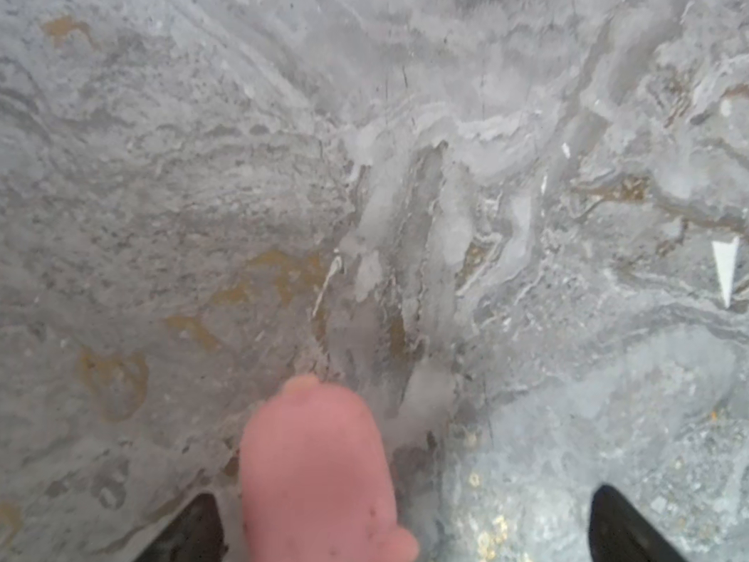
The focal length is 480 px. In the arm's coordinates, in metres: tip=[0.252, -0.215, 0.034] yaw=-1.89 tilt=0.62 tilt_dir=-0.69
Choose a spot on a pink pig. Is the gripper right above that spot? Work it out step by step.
Pink pig: at (330, 545)
Where the gripper would land: (404, 505)
Offset right in the image ≈ -0.015 m
Offset up in the image ≈ -0.005 m
Image right, in the arm's axes = (cos(yaw), sin(yaw)) = (cos(-1.89), sin(-1.89)) = (-0.314, -0.949)
Image up, in the arm's axes = (-sin(yaw), cos(yaw)) = (0.949, -0.314)
Move = offset right × image right + offset up × image up = -0.015 × (-0.314, -0.949) + (-0.005) × (0.949, -0.314) = (0.000, 0.016) m
Goal = tip + move = (0.252, -0.215) + (0.000, 0.016) = (0.252, -0.199) m
Distance to move = √(0.000² + 0.016²) = 0.016 m
Lined up (within 0.02 m)? 0.016 < 0.02, so yes
